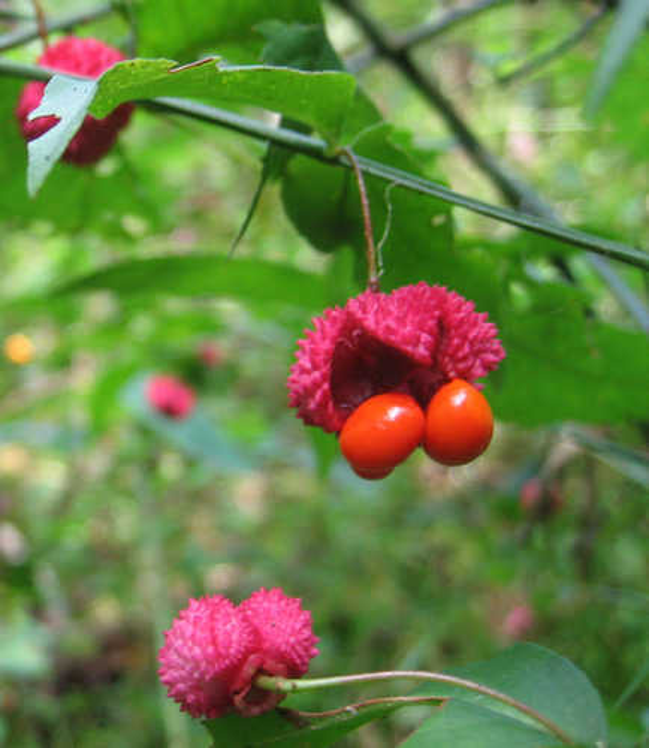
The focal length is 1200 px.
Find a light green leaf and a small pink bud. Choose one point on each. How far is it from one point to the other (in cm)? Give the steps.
Light green leaf: at (205, 279), depth ≈ 17.8 cm
Small pink bud: at (207, 657), depth ≈ 9.6 cm
Difference across the image ≈ 3.8 cm
Depth difference = 17.8 - 9.6 = 8.2 cm
Distance = √(difference across the image² + depth difference²) = √(3.8² + 8.2²) = 9.0 cm
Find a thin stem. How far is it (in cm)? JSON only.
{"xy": [365, 223], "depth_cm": 11.0}
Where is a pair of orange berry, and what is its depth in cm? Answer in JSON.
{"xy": [416, 427], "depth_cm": 10.2}
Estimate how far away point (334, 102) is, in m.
0.110
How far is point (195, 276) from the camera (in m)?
0.176
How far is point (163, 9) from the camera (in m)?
0.137
